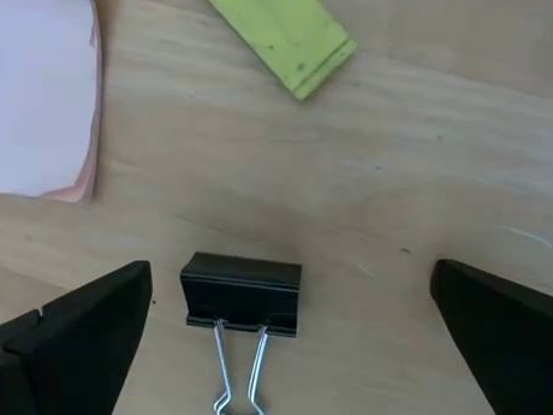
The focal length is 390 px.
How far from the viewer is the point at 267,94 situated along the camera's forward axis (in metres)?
0.09

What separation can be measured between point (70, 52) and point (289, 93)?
0.184ft

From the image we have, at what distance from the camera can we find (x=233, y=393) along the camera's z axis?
109 mm

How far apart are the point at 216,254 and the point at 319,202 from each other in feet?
0.10

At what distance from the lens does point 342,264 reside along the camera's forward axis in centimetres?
10.1

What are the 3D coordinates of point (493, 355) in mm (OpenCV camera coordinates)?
(47, 32, 86)

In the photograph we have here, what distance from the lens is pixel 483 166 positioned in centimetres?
9.5

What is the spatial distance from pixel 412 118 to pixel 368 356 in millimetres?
62

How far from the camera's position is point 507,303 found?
8.2cm

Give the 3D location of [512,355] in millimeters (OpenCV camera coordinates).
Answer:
(48, 30, 81)

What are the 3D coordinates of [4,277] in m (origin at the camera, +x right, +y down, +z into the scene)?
(-0.078, 0.020, 0.106)

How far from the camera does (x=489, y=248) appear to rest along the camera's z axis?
0.10 metres

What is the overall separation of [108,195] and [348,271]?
6.6 cm

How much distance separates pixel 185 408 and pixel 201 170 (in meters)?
0.07

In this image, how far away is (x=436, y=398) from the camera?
106 millimetres

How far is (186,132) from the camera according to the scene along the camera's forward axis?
9.6cm

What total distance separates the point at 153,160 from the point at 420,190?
0.07 meters

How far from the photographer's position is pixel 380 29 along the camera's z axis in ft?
0.30
